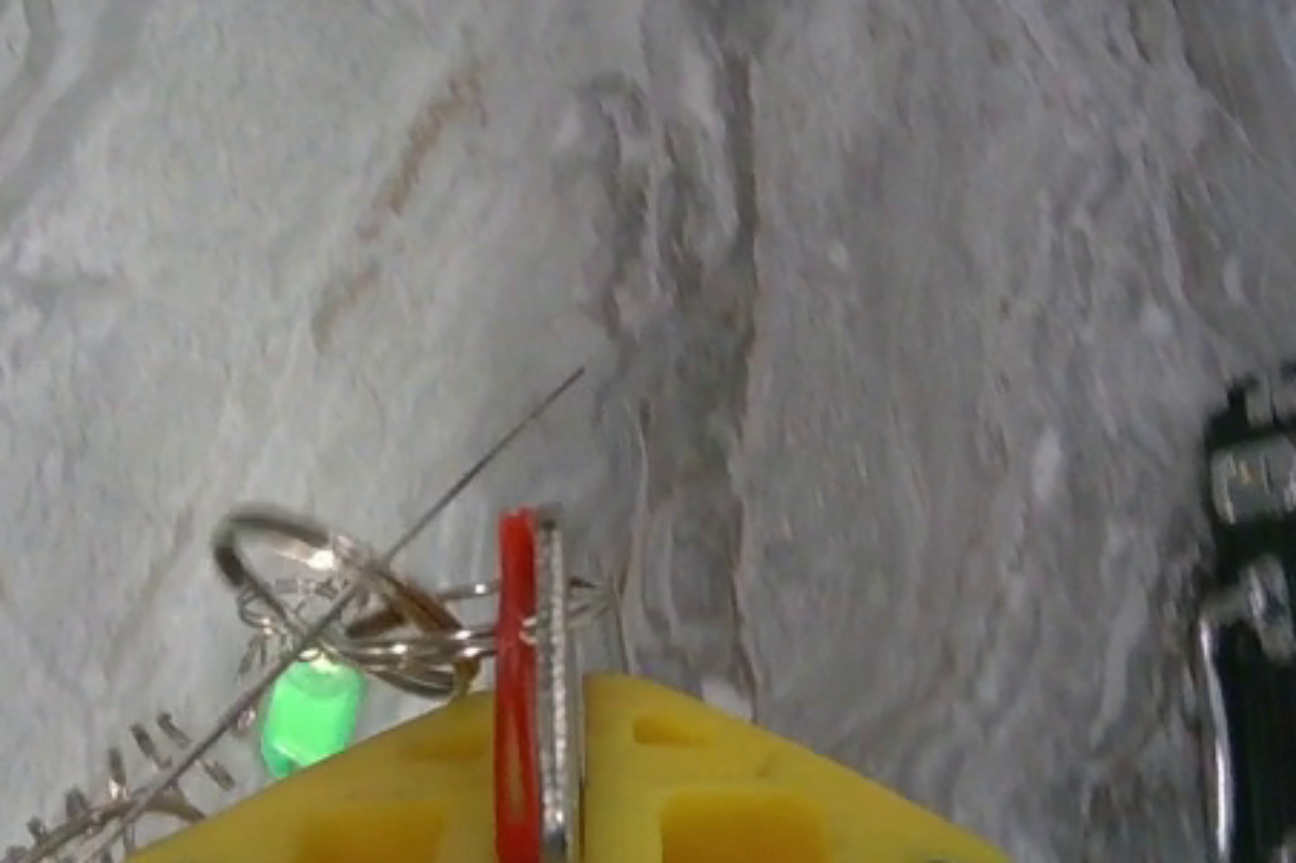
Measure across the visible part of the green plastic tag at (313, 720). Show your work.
Physical size ≈ 2.3 cm
Opposite edges: (261, 709), (354, 729)
Size in pixels = √((354 − 261)² + (729 − 709)²) = 95 px
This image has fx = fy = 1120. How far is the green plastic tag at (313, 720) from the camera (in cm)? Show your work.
Distance from the camera = focal length × physical size ÷ size in pixels = 1120 × 2.3 ÷ 95 = 27.1 cm
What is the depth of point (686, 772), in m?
0.07
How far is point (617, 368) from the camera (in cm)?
36.7
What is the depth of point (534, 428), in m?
0.35
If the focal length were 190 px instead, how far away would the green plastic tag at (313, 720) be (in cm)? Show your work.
Distance from the camera = focal length × physical size ÷ size in pixels = 190 × 2.3 ÷ 95 = 4.6 cm
